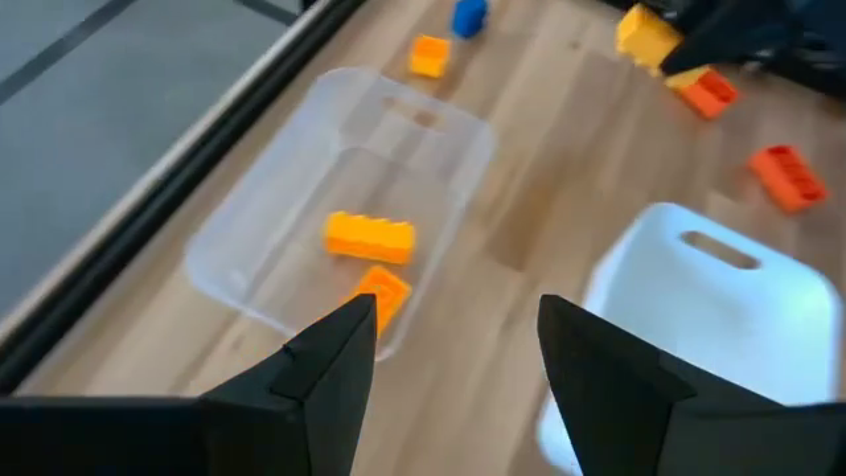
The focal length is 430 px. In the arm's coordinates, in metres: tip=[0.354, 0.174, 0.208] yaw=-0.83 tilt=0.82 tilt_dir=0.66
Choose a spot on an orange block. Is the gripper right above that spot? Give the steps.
Orange block: at (795, 187)
Going straight down, the gripper lands at: (416, 407)
Offset right in the image ≈ 0.353 m
Offset up in the image ≈ 0.190 m
Image right, in the arm's axes = (cos(yaw), sin(yaw)) = (cos(-0.83), sin(-0.83)) = (0.675, -0.738)
Image up, in the arm's axes = (-sin(yaw), cos(yaw)) = (0.738, 0.675)
Move = offset right × image right + offset up × image up = 0.353 × (0.675, -0.738) + 0.190 × (0.738, 0.675) = (0.378, -0.132) m
Target = tip + move = (0.354, 0.174) + (0.378, -0.132) = (0.732, 0.042) m
Distance to move = √(0.378² + (-0.132)²) = 0.400 m
Lined up (within 0.02 m)? 0.400 ≥ 0.02, so no
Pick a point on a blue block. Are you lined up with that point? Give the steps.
Blue block: at (473, 25)
Going straight down, the gripper lands at: (416, 407)
Offset right in the image ≈ 0.057 m
Offset up in the image ≈ 0.380 m
Image right, in the arm's axes = (cos(yaw), sin(yaw)) = (cos(-0.83), sin(-0.83)) = (0.675, -0.738)
Image up, in the arm's axes = (-sin(yaw), cos(yaw)) = (0.738, 0.675)
Move = offset right × image right + offset up × image up = 0.057 × (0.675, -0.738) + 0.380 × (0.738, 0.675) = (0.319, 0.214) m
Target = tip + move = (0.354, 0.174) + (0.319, 0.214) = (0.673, 0.388) m
Distance to move = √(0.319² + 0.214²) = 0.384 m
Lined up (within 0.02 m)? 0.384 ≥ 0.02, so no
